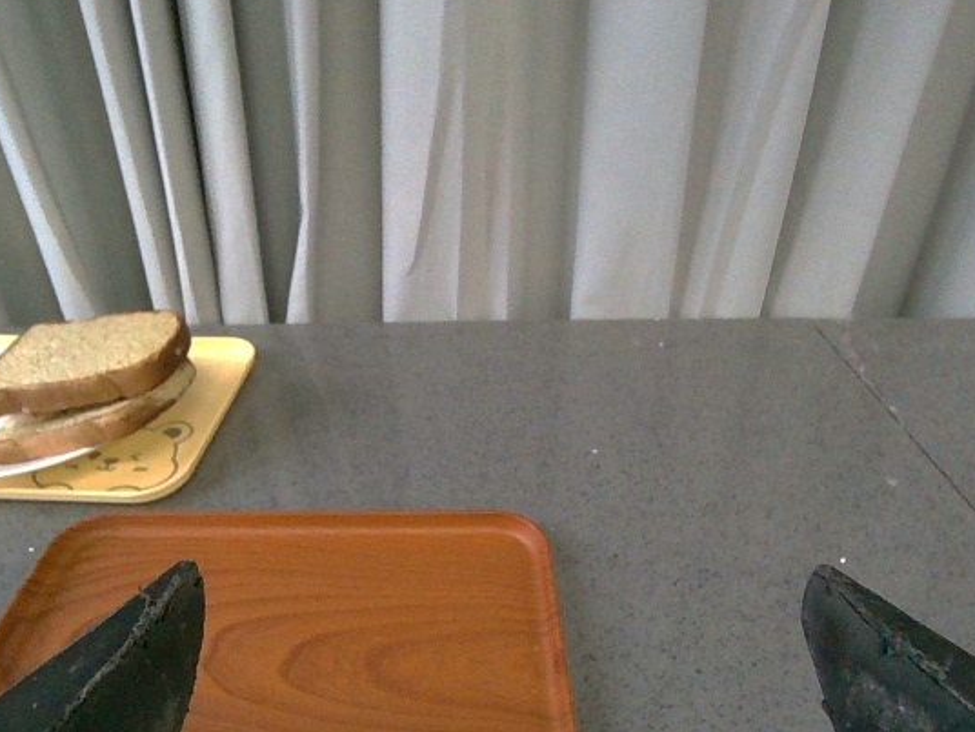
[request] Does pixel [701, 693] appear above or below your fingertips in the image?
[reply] below
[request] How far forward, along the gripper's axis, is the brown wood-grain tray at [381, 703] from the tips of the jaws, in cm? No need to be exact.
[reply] 16
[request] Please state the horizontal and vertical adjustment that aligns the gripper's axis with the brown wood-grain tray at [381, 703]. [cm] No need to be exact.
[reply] left 4, down 23
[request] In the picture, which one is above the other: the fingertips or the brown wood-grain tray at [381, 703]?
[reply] the fingertips
